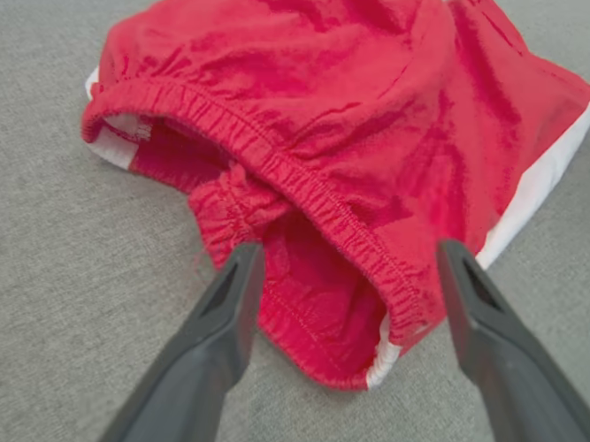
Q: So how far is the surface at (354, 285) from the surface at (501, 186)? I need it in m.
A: 0.11
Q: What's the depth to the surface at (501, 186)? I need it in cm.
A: 22
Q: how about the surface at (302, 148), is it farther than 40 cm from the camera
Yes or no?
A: no
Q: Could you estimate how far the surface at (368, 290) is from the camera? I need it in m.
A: 0.18
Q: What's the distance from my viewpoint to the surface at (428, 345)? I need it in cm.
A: 18
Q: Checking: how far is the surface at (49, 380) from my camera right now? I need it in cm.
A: 16
